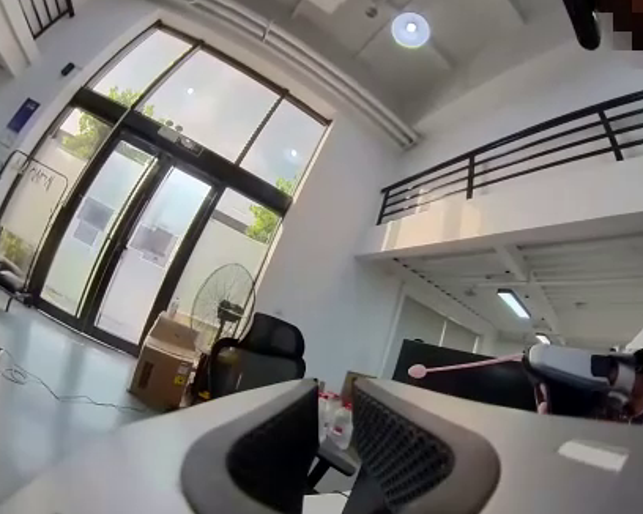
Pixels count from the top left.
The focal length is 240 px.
Q1. What distance is point (x=208, y=185) from the camera at? (in m) Digits only.
A1. 2.90

Q2. Give me the range from the camera to point (x=128, y=227). (in m) Digits only.
A2. 2.38

Q3. If I'm looking through this camera, how far away is point (x=323, y=383)? (in m) Digits only.
A3. 2.99

Q4. Report the depth value at point (x=412, y=227). (in m) Digits only.
A4. 2.69

Q5. Determine the additional camera distance of point (x=273, y=273) over point (x=527, y=160). (in m) Digits only.
A5. 1.09

Q6. Where along the depth axis is point (x=287, y=49), counting from the camera? (in m) Digits only.
A6. 2.94

